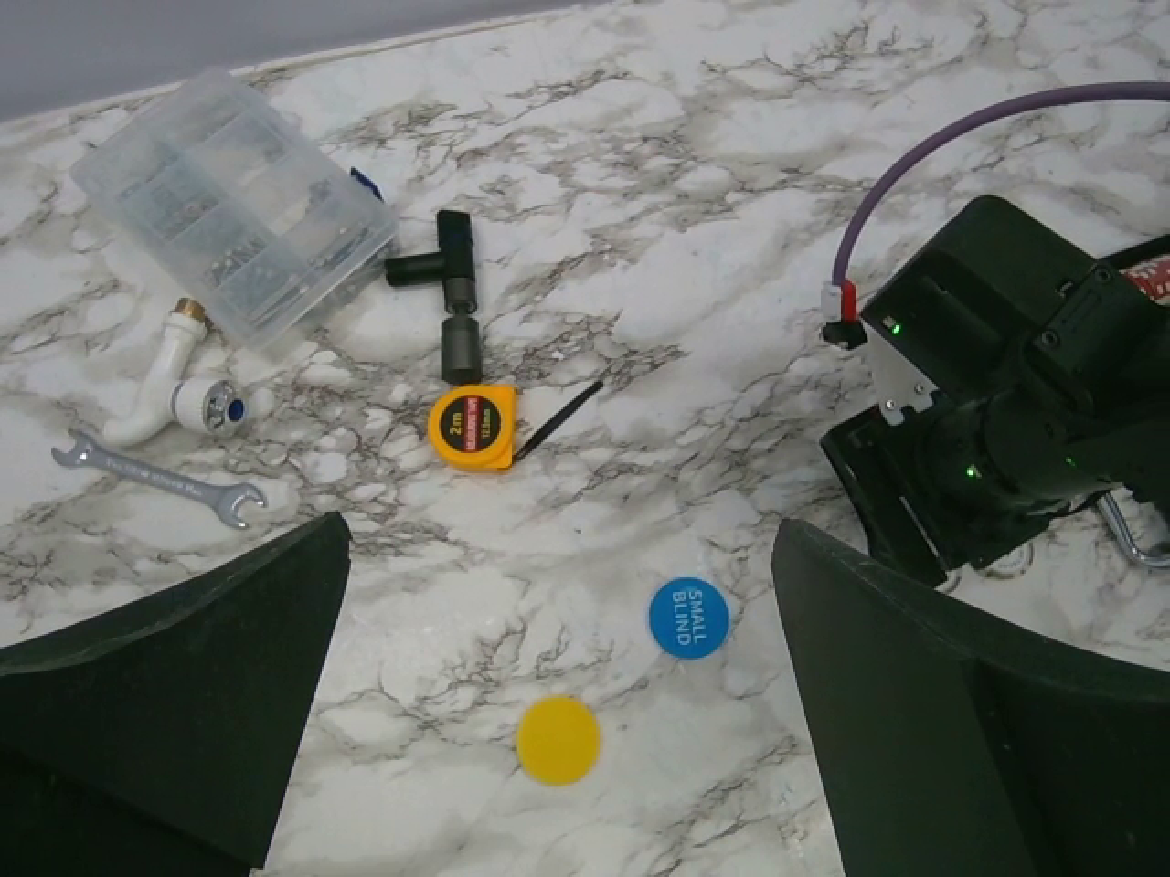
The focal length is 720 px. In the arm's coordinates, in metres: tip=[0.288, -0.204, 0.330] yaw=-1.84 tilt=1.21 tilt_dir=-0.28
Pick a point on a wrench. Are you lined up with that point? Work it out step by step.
Wrench: at (161, 479)
Going straight down, the gripper lands at: (565, 645)
Error right in the image ≈ -0.269 m
Error up in the image ≈ 0.105 m
Image right, in the arm's axes = (cos(yaw), sin(yaw)) = (cos(-1.84), sin(-1.84)) = (-0.266, -0.964)
Image up, in the arm's axes = (-sin(yaw), cos(yaw)) = (0.964, -0.266)
Move = error right · image right + error up · image up = -0.269 · (-0.266, -0.964) + 0.105 · (0.964, -0.266) = (0.173, 0.231) m
Goal = tip + move = (0.288, -0.204) + (0.173, 0.231) = (0.461, 0.027) m
Length of the move = √(0.173² + 0.231²) = 0.289 m
Lined up (within 0.02 m)? 0.289 ≥ 0.02, so no
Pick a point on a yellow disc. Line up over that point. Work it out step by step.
Yellow disc: at (558, 740)
Going straight down, the gripper lands at: (565, 645)
Error right in the image ≈ -0.004 m
Error up in the image ≈ -0.055 m
Image right, in the arm's axes = (cos(yaw), sin(yaw)) = (cos(-1.84), sin(-1.84)) = (-0.266, -0.964)
Image up, in the arm's axes = (-sin(yaw), cos(yaw)) = (0.964, -0.266)
Move = error right · image right + error up · image up = -0.004 · (-0.266, -0.964) + (-0.055) · (0.964, -0.266) = (-0.052, 0.018) m
Goal = tip + move = (0.288, -0.204) + (-0.052, 0.018) = (0.236, -0.186) m
Length of the move = √((-0.052)² + 0.018²) = 0.055 m
Lined up already (within 0.02 m)? 0.055 ≥ 0.02, so no
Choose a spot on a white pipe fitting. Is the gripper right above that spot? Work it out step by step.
White pipe fitting: at (167, 379)
Going straight down, the gripper lands at: (565, 645)
Error right in the image ≈ -0.266 m
Error up in the image ≈ 0.168 m
Image right, in the arm's axes = (cos(yaw), sin(yaw)) = (cos(-1.84), sin(-1.84)) = (-0.266, -0.964)
Image up, in the arm's axes = (-sin(yaw), cos(yaw)) = (0.964, -0.266)
Move = error right · image right + error up · image up = -0.266 · (-0.266, -0.964) + 0.168 · (0.964, -0.266) = (0.233, 0.212) m
Goal = tip + move = (0.288, -0.204) + (0.233, 0.212) = (0.521, 0.008) m
Length of the move = √(0.233² + 0.212²) = 0.315 m
Lined up (within 0.02 m)? 0.315 ≥ 0.02, so no
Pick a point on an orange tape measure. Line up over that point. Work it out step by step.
Orange tape measure: at (472, 426)
Going straight down, the gripper lands at: (565, 645)
Error right in the image ≈ -0.062 m
Error up in the image ≈ 0.137 m
Image right, in the arm's axes = (cos(yaw), sin(yaw)) = (cos(-1.84), sin(-1.84)) = (-0.266, -0.964)
Image up, in the arm's axes = (-sin(yaw), cos(yaw)) = (0.964, -0.266)
Move = error right · image right + error up · image up = -0.062 · (-0.266, -0.964) + 0.137 · (0.964, -0.266) = (0.149, 0.023) m
Goal = tip + move = (0.288, -0.204) + (0.149, 0.023) = (0.437, -0.181) m
Length of the move = √(0.149² + 0.023²) = 0.151 m
Lined up already (within 0.02 m)? 0.151 ≥ 0.02, so no
